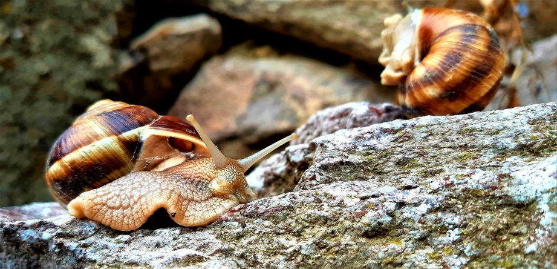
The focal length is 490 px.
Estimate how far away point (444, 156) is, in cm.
10.7
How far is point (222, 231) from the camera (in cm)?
10.6
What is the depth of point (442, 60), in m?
0.12
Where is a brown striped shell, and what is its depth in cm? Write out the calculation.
Location: (115, 147)
Opposite edges: (46, 168), (190, 124)
Size in the image = √((190 - 46)² + (168 - 124)²) = 151 px
Physical size ≈ 3.8 cm
Distance from the camera = focal length × physical size / size in the image = 490 × 3.8 / 151 = 12.3 cm
